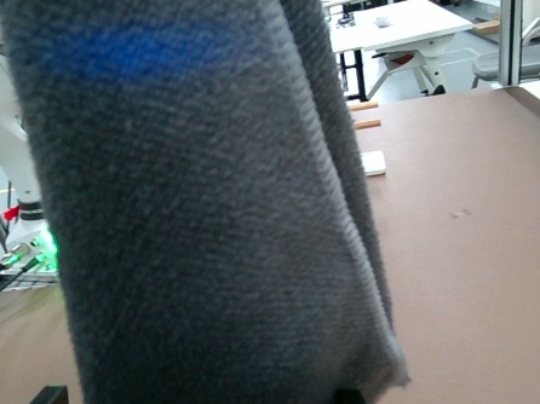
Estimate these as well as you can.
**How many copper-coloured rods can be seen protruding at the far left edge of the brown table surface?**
Two copper-coloured rods are visible.

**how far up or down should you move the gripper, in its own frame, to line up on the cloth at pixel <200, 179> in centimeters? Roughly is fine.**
8 cm up

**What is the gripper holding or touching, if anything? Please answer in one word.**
Cloth

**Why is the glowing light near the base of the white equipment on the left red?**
The glowing light near the base of the white equipment is green, not red.

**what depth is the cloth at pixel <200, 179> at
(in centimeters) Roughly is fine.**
Approximately 10 cm

